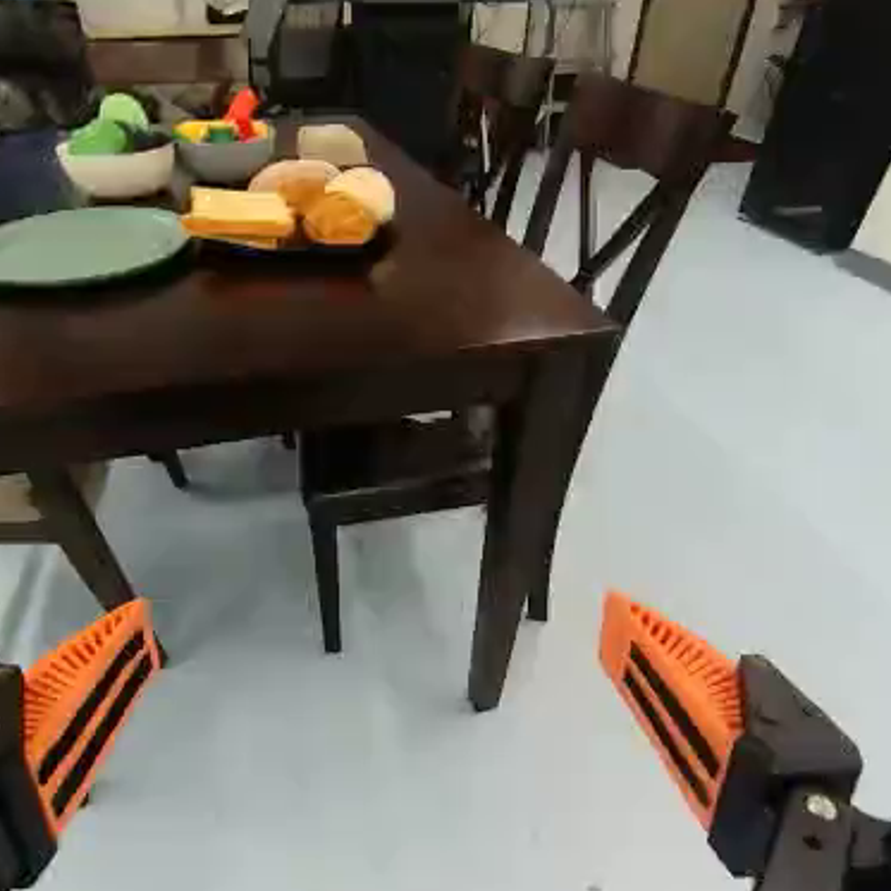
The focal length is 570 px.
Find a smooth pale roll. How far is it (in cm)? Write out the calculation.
Pixel: (359, 182)
Opposite edges: (341, 174), (395, 206)
Apparent size = sqrt((395 - 341)^2 + (206 - 174)^2) = 63 px
Actual size ≈ 8.2 cm
Distance from the camera = focal length * actual size / apparent size = 570 * 8.2 / 63 = 74.2 cm
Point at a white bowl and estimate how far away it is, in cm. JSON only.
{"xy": [111, 175], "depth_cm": 80.3}
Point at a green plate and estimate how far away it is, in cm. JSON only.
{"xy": [111, 242], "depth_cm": 68.1}
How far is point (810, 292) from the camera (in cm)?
240.3
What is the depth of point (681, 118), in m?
0.62
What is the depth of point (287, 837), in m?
0.83
